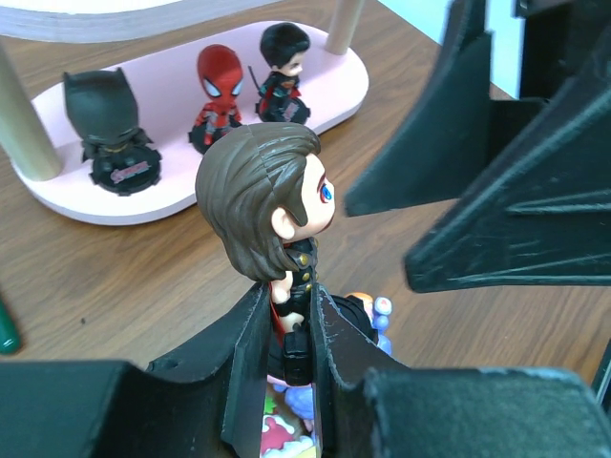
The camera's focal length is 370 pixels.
For the surface at (76, 156) versus the surface at (552, 114), closer to the camera is the surface at (552, 114).
Relative to the camera, the surface at (124, 216) sits at a depth of 0.298m.
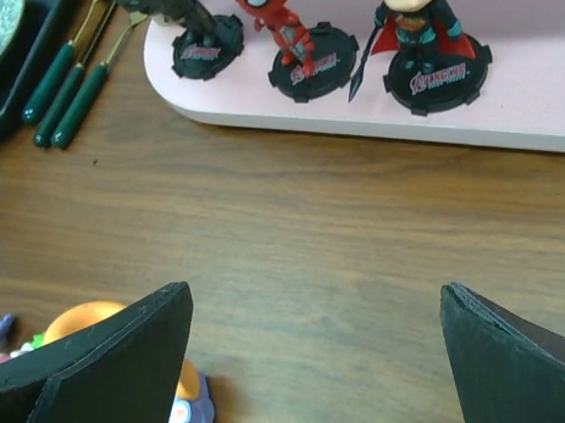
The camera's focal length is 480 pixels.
For the surface at (350, 344) versus the surface at (120, 287), closer to the camera is the surface at (350, 344).
Relative to the camera, the surface at (316, 285) sits at a depth of 0.273m.
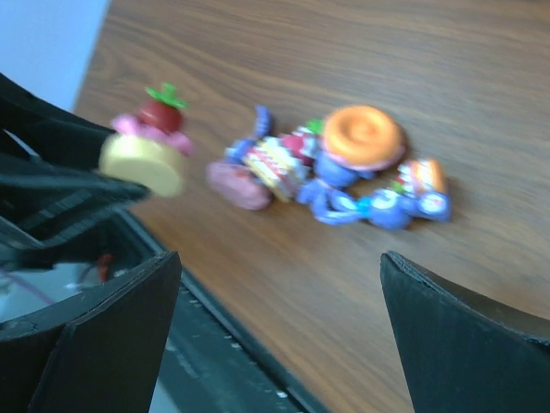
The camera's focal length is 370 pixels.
For the surface at (95, 135) versus the surface at (260, 83), closer to the camera is the surface at (95, 135).
Relative to the camera, the surface at (199, 295) sits at a depth of 0.405m.
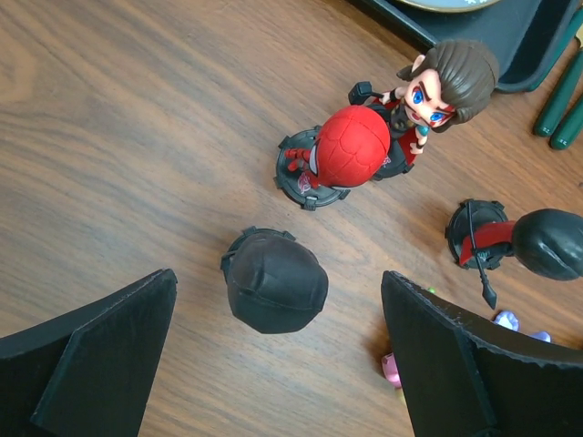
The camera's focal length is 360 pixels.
For the surface at (425, 75) versus the surface at (15, 360), closer to the camera is the surface at (15, 360).
Relative to the camera, the surface at (446, 422) sits at a depth of 0.087m.
